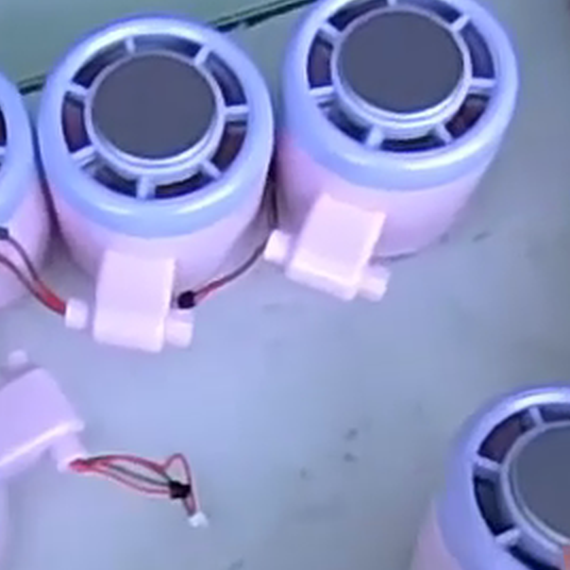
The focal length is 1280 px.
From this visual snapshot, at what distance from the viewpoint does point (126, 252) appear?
0.308 metres

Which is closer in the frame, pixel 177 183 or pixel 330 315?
pixel 177 183

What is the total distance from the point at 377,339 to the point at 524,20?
0.354ft

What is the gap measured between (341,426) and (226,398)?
0.031 metres

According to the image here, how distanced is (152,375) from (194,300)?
0.023 meters

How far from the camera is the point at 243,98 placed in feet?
0.998

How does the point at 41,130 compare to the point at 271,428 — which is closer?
the point at 41,130

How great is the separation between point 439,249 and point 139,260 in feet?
0.290

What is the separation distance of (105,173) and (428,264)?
0.097 metres

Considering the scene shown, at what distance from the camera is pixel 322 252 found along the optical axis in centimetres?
31.3

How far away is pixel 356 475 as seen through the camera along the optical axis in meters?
0.325

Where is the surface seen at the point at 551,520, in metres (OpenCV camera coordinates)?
(0.053, 0.047, 0.264)

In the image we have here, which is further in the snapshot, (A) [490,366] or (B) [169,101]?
(A) [490,366]

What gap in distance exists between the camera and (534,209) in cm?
35.5

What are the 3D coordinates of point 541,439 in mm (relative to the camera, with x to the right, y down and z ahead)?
(53, 32, 273)

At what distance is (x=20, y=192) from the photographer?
0.981 feet

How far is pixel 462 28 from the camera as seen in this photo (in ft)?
1.032

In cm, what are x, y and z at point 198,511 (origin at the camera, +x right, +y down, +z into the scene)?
(-2.1, 5.6, 31.8)

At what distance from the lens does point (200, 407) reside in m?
0.334

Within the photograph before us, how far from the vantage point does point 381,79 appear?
1.012ft
